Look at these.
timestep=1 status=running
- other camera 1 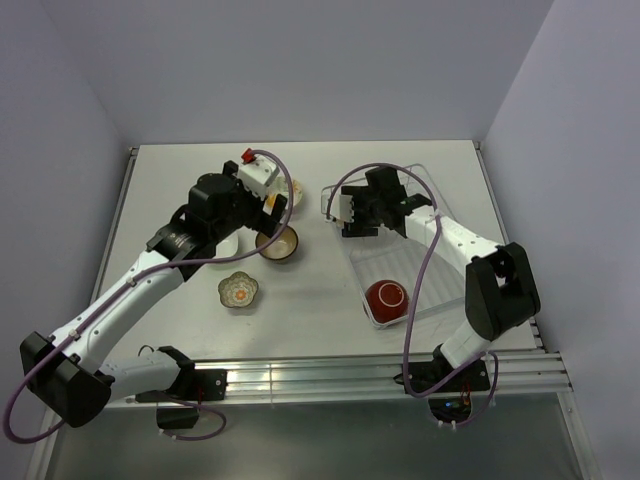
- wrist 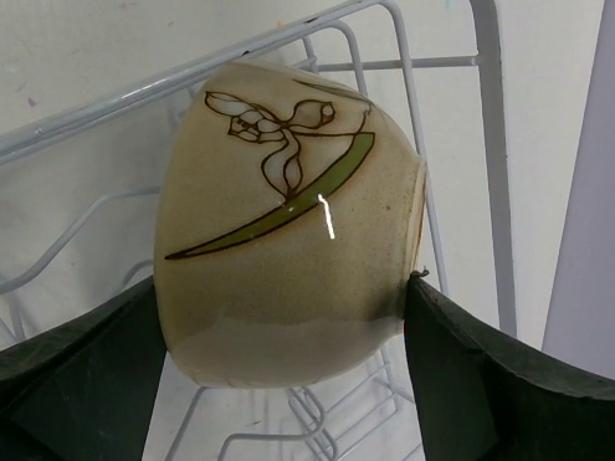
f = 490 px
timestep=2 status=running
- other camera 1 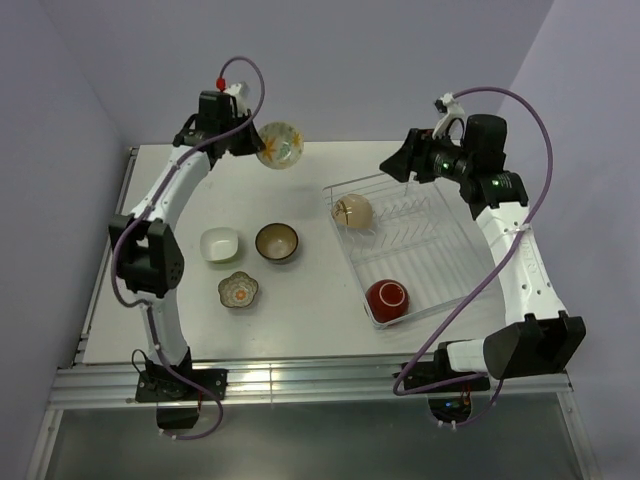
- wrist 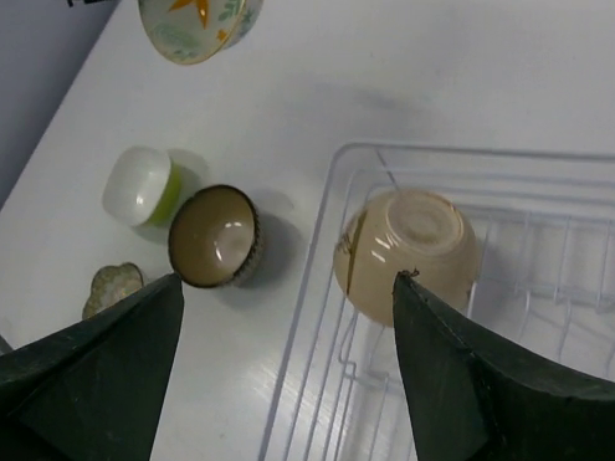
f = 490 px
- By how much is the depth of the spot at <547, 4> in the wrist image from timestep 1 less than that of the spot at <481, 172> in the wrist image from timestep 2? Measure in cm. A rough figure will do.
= 11
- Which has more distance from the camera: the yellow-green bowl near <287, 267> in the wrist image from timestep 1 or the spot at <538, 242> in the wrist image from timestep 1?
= spot at <538, 242> in the wrist image from timestep 1
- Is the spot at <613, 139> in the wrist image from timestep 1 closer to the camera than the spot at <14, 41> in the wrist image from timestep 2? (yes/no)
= Yes.
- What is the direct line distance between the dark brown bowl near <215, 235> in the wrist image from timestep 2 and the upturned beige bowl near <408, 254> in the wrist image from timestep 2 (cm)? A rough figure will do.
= 28
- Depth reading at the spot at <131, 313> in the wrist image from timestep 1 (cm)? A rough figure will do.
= 11
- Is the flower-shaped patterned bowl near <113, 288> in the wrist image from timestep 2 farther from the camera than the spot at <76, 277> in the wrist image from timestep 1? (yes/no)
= Yes.
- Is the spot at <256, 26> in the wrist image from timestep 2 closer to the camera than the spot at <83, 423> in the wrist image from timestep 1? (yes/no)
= No.
